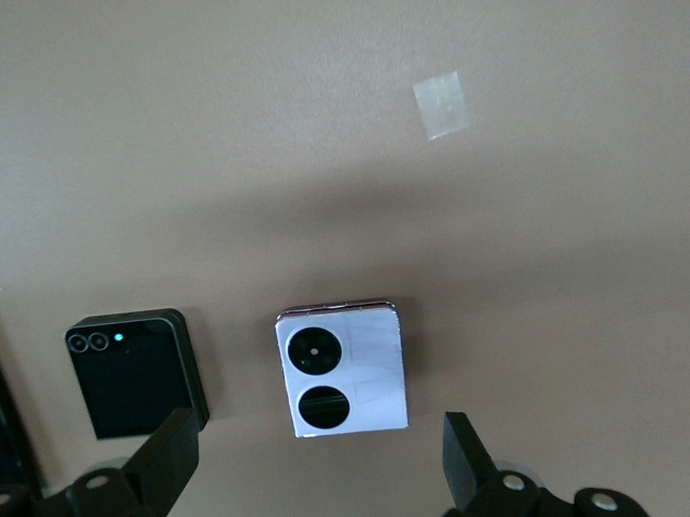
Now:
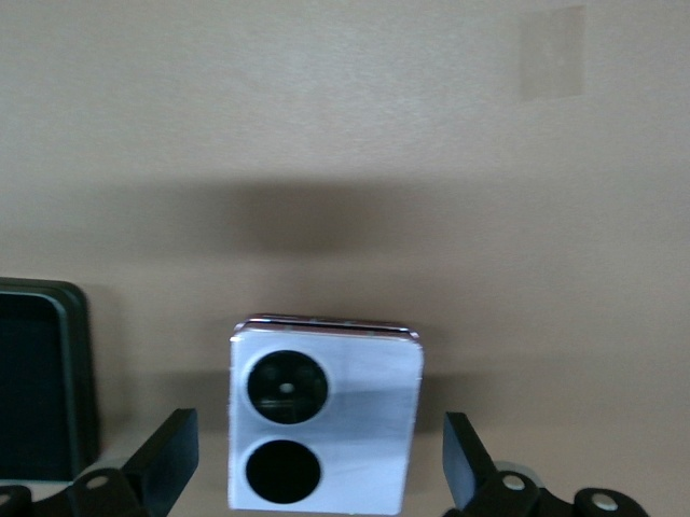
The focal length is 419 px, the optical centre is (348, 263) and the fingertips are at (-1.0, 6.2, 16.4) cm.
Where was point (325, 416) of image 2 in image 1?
[342, 366]
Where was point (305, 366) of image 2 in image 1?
[323, 336]
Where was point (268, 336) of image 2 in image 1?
[296, 320]
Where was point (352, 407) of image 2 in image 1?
[358, 358]
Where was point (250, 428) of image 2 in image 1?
[297, 381]
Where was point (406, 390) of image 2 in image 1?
[393, 341]
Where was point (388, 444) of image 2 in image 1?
[388, 379]
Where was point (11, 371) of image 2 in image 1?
[150, 366]
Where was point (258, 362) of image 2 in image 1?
[293, 338]
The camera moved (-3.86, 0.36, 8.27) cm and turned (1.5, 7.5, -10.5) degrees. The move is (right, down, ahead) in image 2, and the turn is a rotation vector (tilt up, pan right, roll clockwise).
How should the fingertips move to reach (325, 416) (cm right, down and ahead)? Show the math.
Same point in image 1: (342, 366)
Lens distortion: small
With the camera's turn undone = (342, 366) rotated by (-1.5, -7.5, 10.5) degrees = (267, 371)
Disparity in x = 267 - 325 = -58 px
Pixels from centre = 267 - 348 = -81 px
Depth = (focal length * move right - pixels from centre * move ahead) / disparity = (419 * (-3.86) - (-81) * 8.27) / (-58) = (-1617.34 - (-669.87)) / (-58) = -947.47 / (-58) = 16.3 cm
Right of the camera = (x - centre x) * depth / focal length = (325 - 348) * 16.3 / 419 = -0.9 cm
Down from the camera = (y - centre y) * depth / focal length = (416 - 263) * 16.3 / 419 = 6.0 cm
Offset = (right, down, depth) - fingertips = (-0.9, 6.0, 16.3) - (-1.0, 6.2, 16.4) = (0.1, -0.2, -0.1) cm
Would the fingertips close on that exact spot? yes
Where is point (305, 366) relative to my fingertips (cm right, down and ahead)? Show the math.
Same point in image 1: (323, 336)
Lens distortion: small
With the camera's turn undone = (323, 336) rotated by (-1.5, -7.5, 10.5) degrees = (253, 338)
Disparity in x = 253 - 305 = -52 px
Pixels from centre = 253 - 348 = -95 px
Depth = (focal length * move right - pixels from centre * move ahead) / disparity = (419 * (-3.86) - (-95) * 8.27) / (-52) = (-1617.34 - (-785.65)) / (-52) = -831.69 / (-52) = 16.0 cm
Right of the camera = (x - centre x) * depth / focal length = (305 - 348) * 16.0 / 419 = -1.6 cm
Down from the camera = (y - centre y) * depth / focal length = (366 - 263) * 16.0 / 419 = 3.9 cm
Offset = (right, down, depth) - fingertips = (-1.6, 3.9, 16.0) - (-1.0, 6.2, 16.4) = (-0.6, -2.3, -0.4) cm
Would the fingertips close on that exact spot? no
